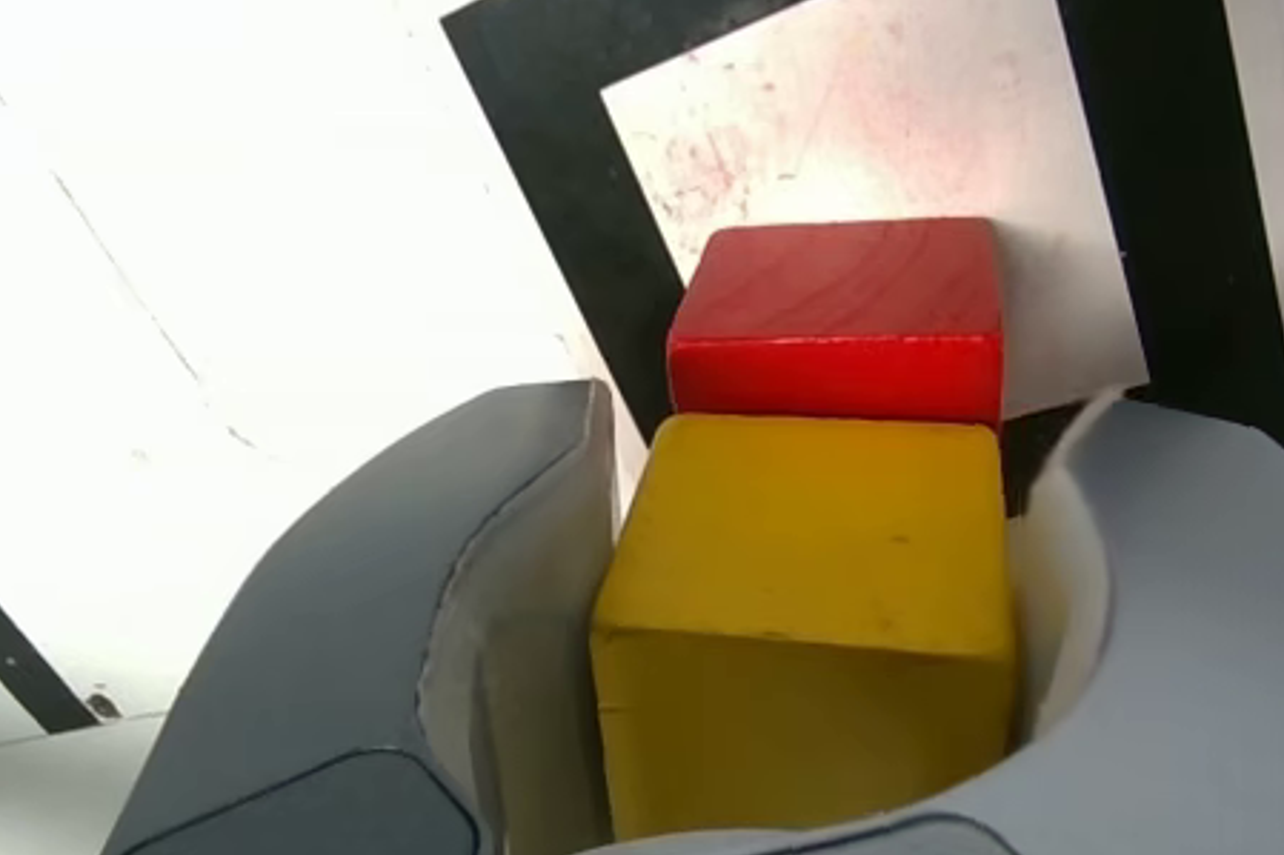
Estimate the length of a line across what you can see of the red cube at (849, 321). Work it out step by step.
True size ~ 4.0 cm
Edges: (673, 321), (1002, 321)
Size in the image = 1002 - 673 = 329 px
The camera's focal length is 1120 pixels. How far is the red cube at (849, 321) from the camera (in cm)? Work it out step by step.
Distance = focal length * true size / size in the image = 1120 * 4.0 / 329 = 13.6 cm
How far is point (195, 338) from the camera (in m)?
0.205
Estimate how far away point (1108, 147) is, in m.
0.150
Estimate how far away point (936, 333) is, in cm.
12.9
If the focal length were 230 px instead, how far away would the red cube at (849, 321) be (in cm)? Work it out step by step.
Distance = focal length * true size / size in the image = 230 * 4.0 / 329 = 2.8 cm
